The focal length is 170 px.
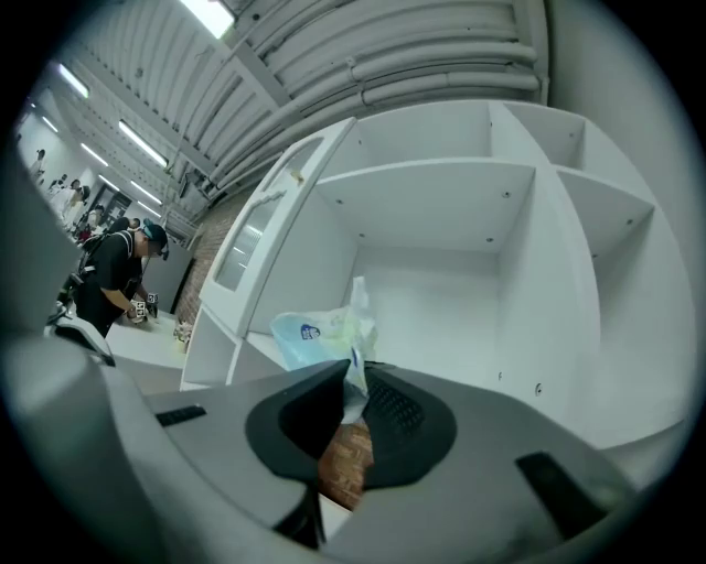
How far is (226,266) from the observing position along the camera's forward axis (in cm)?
35.2

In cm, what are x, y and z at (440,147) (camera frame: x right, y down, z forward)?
(25.8, -39.6, 38.2)

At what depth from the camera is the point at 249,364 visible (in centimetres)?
23.6

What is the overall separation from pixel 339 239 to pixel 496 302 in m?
0.394

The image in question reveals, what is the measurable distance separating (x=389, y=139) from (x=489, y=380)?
26.74 inches

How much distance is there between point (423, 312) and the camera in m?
0.358

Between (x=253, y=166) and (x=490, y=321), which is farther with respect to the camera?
(x=253, y=166)

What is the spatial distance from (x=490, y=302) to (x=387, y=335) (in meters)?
0.242

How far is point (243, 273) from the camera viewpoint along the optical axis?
28.8cm

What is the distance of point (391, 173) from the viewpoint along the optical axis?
0.240 meters

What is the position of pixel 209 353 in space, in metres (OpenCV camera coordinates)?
(-0.421, 0.213, 0.371)

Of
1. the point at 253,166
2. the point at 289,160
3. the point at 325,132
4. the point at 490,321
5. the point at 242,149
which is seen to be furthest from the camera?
the point at 253,166

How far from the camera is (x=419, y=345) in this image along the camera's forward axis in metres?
0.337

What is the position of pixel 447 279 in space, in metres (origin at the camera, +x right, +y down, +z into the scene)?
(0.219, -0.002, 0.359)

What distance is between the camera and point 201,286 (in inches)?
48.52

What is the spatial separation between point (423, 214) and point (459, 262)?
15.6cm

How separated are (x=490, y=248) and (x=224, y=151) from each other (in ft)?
10.272

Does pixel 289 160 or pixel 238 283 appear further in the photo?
pixel 289 160

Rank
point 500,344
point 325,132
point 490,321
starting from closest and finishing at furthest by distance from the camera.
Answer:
point 500,344 → point 490,321 → point 325,132

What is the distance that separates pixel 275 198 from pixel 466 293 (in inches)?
19.44

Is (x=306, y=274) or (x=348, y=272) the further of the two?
(x=348, y=272)

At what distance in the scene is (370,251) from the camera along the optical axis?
0.475 metres

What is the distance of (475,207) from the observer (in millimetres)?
237
